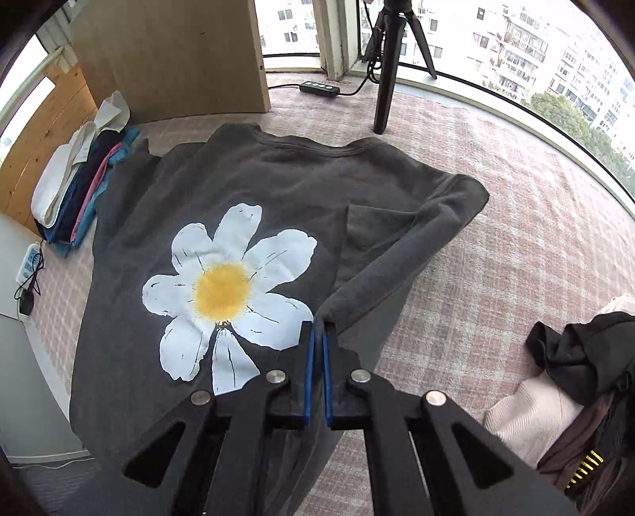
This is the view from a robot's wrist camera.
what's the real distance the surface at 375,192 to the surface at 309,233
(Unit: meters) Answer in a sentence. The actual distance between the surface at 375,192 and the surface at 309,233 is close to 0.084 meters.
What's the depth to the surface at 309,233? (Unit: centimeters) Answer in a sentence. The surface at 309,233 is at a depth of 24.1 centimeters.
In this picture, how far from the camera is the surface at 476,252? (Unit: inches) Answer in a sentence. The distance between the lens and the surface at 476,252 is 8.5 inches.
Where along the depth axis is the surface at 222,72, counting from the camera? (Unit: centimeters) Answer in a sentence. Looking through the camera, the surface at 222,72 is about 26.6 centimeters away.
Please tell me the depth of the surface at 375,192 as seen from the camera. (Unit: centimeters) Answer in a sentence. The range from the camera to the surface at 375,192 is 24.8 centimeters.
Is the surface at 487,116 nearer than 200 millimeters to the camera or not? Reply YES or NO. NO.
